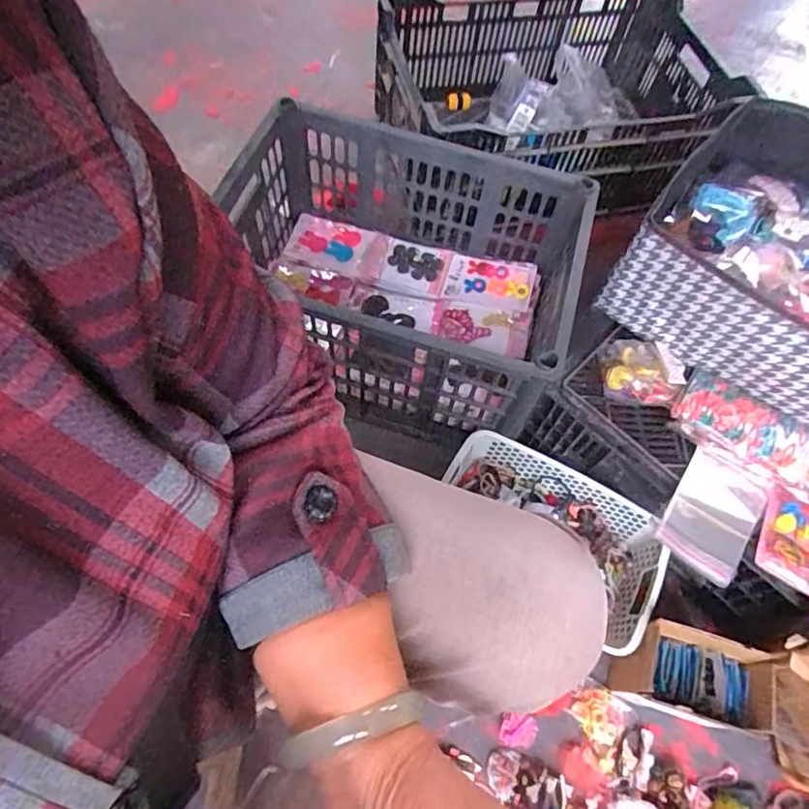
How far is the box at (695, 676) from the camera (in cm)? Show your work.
Opposite edges: (611, 659), (808, 711)
Actual size ≈ 24.9 cm
Size in the image = √((808 − 611)² + (711 − 659)²) = 204 px
Focal length ≈ 570 px
Distance = focal length × actual size ÷ size in the image = 570 × 24.9 ÷ 204 = 69.6 cm
